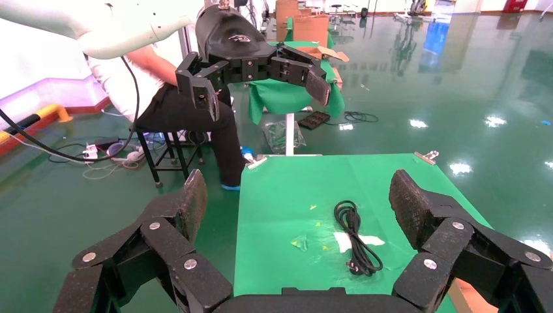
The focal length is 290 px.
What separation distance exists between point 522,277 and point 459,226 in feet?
0.068

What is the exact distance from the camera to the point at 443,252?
0.274 feet

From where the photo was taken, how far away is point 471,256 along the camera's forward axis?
92mm

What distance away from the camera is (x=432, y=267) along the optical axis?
0.077m

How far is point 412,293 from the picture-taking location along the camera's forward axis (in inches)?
2.71

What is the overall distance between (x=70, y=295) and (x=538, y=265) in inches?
5.05

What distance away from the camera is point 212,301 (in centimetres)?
6.8

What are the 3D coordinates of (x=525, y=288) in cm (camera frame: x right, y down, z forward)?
(6.8, 3.6, 7.8)

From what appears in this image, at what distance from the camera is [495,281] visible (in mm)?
90

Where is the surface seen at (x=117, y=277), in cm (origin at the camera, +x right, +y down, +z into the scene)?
(-5.0, 3.7, 8.8)

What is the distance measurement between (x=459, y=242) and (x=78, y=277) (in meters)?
0.112

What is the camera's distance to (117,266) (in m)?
0.087

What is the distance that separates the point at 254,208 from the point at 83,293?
0.636 meters

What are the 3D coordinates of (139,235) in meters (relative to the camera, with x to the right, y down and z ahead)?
(-0.049, 0.027, 0.099)

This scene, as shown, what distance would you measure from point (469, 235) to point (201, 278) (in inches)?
3.31

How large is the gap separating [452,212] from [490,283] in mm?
26

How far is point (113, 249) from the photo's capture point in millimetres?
89

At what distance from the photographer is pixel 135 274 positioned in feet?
0.306
